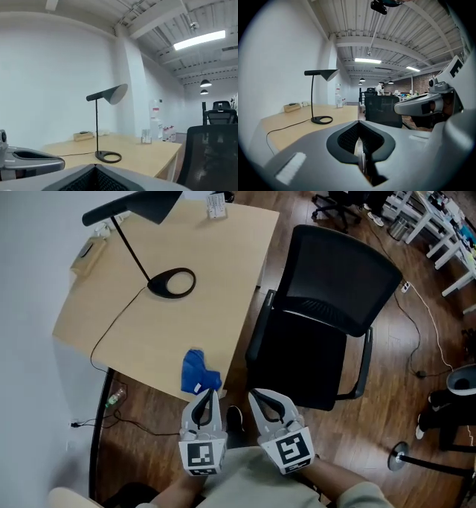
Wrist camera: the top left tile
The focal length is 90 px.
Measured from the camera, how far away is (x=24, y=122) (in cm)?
69.0

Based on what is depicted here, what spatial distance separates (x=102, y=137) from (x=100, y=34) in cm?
190.6

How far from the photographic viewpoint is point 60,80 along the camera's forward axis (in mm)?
1102

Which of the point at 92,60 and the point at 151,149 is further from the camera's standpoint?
the point at 92,60

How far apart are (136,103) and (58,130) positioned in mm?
1296

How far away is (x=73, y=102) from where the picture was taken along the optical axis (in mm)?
1157

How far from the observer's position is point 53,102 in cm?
98.0

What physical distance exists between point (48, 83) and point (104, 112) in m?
0.932

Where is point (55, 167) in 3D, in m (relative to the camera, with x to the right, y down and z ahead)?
(-0.099, 0.112, 0.097)

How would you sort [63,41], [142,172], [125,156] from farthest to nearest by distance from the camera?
[63,41] > [125,156] > [142,172]

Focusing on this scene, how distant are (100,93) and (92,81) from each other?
0.881 metres

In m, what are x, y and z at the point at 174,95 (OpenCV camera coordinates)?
(2.502, -0.082, 4.118)

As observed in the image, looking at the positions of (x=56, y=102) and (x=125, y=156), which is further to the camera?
(x=56, y=102)

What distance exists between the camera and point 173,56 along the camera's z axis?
3137mm

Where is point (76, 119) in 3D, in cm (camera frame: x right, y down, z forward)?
(-56.9, 31.0, 112.6)

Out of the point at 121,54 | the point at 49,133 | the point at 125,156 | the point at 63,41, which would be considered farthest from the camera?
the point at 121,54

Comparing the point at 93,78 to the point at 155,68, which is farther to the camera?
the point at 155,68

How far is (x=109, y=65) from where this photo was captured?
5.769 feet

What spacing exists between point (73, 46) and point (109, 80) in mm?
826

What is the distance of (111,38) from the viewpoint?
194.2 cm

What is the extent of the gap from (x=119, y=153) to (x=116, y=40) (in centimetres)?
209.4

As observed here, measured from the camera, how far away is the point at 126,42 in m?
1.881

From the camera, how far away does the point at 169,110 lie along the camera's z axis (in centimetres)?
347.6
